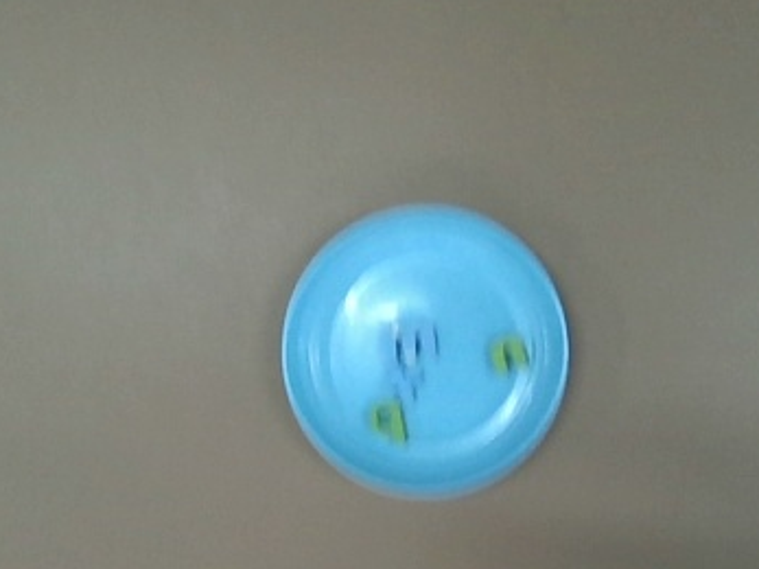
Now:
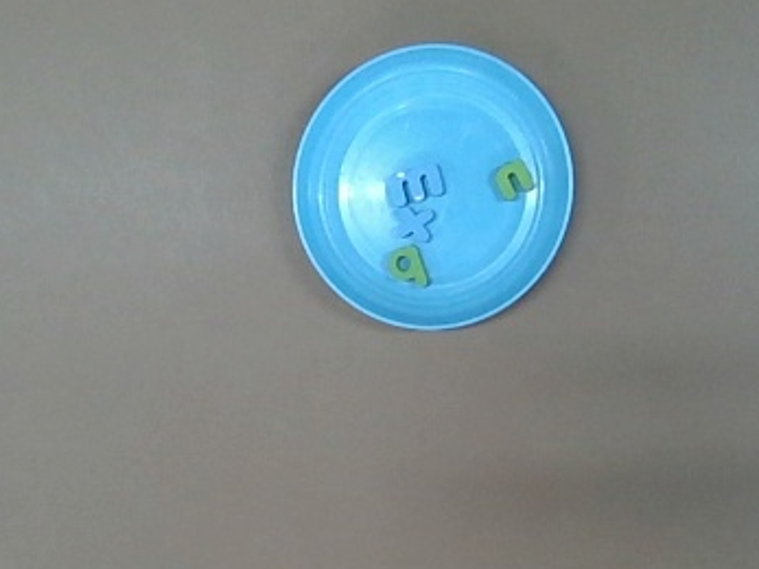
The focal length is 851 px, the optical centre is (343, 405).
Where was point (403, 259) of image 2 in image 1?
[385, 413]
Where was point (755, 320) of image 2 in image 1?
[733, 533]
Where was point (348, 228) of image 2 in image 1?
[334, 372]
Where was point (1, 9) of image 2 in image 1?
[29, 100]
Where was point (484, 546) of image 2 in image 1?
out of view
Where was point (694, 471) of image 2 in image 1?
out of view
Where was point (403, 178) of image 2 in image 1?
[398, 333]
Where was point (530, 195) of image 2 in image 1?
[523, 371]
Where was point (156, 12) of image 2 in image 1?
[180, 128]
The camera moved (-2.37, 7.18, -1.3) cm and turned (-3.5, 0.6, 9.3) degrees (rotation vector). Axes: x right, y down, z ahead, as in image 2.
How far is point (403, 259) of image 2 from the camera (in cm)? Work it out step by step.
Same point in image 1: (385, 413)
Lens distortion: small
With the camera's turn undone = (385, 413) rotated by (3.5, -0.6, -9.3) degrees = (373, 355)
Disparity in y = 355 - 259 = 96 px
Pixels from centre = 355 - 405 = -50 px
Depth = (focal length * move down - pixels from centre * move ahead) / disparity = (851 * 7.18 - (-50) * (-1.3)) / 96 = (6110.18 - 65) / 96 = 6045.18 / 96 = 63.0 cm
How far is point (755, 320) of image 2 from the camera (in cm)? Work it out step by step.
Same point in image 1: (733, 533)
Lens distortion: small
With the camera's turn undone = (733, 533) rotated by (3.5, -0.6, -9.3) degrees = (732, 417)
Disparity in y = 417 - 320 = 97 px
Pixels from centre = 417 - 405 = 12 px
Depth = (focal length * move down - pixels from centre * move ahead) / disparity = (851 * 7.18 - 12 * (-1.3)) / 97 = (6110.18 - (-15.6)) / 97 = 6125.78 / 97 = 63.2 cm
